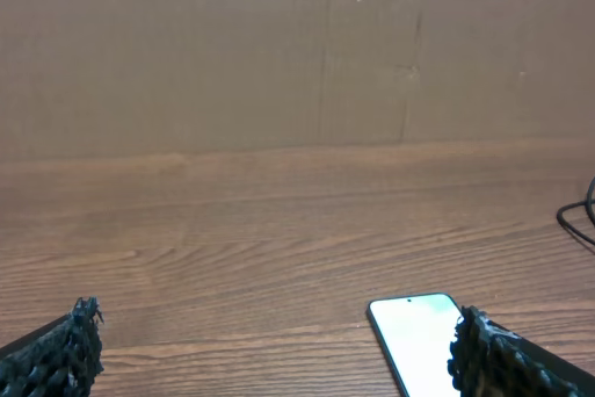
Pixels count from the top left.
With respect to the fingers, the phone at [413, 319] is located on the right.
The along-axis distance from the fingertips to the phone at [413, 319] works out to 161 millimeters.
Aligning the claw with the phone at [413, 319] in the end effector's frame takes 108 millimeters to the right and 152 millimeters down.
